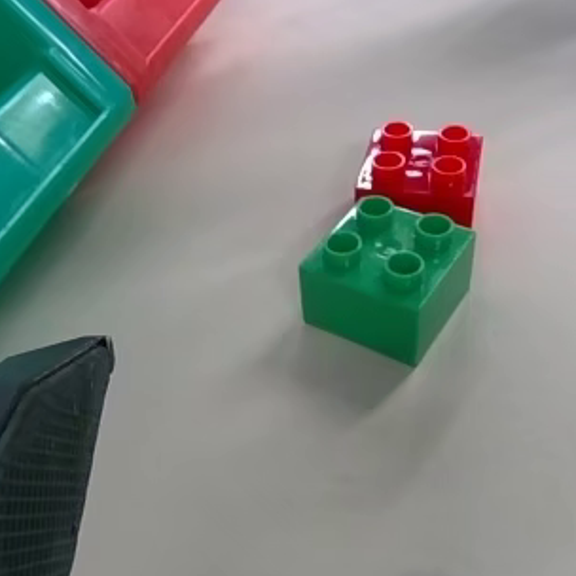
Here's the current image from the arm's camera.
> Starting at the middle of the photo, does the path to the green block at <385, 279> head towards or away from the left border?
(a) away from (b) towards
a
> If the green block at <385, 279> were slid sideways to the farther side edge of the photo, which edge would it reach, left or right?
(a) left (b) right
a
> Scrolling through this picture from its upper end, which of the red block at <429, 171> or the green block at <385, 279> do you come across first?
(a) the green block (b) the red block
b
